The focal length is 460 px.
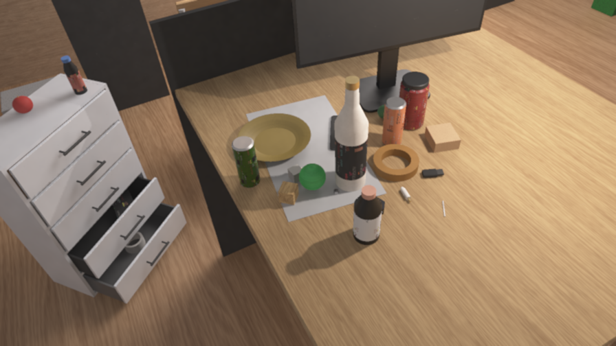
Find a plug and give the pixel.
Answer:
[432,173]

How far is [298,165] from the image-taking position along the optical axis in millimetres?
1170

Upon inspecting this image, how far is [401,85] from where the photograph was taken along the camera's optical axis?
122.4 cm

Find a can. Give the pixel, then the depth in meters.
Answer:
(246,161), 1.097 meters

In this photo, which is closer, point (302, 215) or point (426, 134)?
point (302, 215)

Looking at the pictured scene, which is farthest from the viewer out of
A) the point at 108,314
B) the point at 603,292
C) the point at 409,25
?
the point at 108,314

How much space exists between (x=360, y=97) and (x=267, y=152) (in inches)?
13.97

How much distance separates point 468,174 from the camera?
116.0 cm

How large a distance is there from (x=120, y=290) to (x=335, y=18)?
1435 mm

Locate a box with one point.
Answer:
[442, 137]

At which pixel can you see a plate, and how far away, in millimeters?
(277, 136), 1296 millimeters

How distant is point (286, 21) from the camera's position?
5.026 ft

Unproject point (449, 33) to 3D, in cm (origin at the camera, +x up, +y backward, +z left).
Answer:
(40.9, -134.4, -41.3)

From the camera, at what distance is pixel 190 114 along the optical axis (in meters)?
1.397

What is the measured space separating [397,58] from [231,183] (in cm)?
61.6

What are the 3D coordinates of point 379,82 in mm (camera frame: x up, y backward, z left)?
(279, -1407, -218)

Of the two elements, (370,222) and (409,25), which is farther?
(409,25)

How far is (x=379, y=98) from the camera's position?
1389mm

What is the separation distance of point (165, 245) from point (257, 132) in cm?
104.6

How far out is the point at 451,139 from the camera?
1.209 metres

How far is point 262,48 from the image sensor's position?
1554mm
